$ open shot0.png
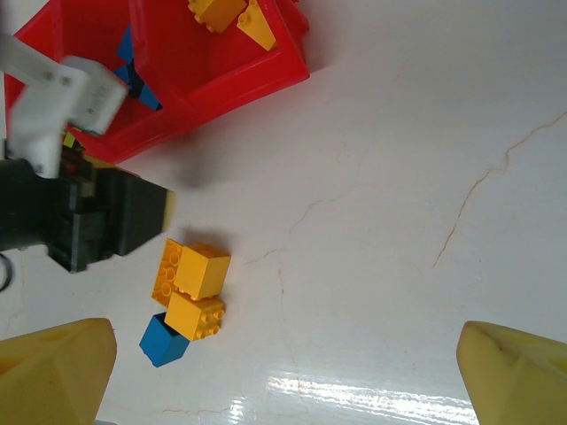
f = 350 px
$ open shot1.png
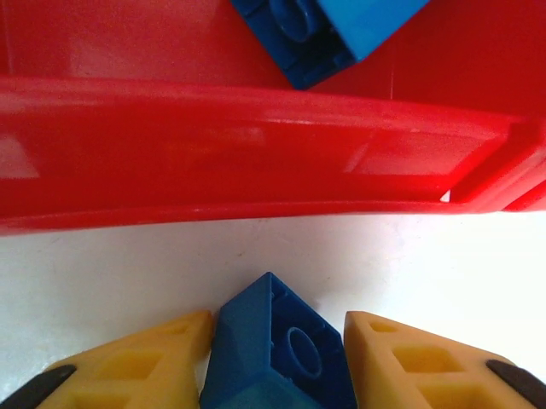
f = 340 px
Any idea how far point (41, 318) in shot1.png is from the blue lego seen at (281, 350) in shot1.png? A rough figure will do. 59 millimeters.
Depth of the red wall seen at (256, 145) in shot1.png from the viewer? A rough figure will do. 51 millimeters.
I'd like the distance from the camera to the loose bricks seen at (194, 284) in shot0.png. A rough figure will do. 304 millimeters.
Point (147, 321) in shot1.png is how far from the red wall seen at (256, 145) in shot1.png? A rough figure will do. 63 millimeters.
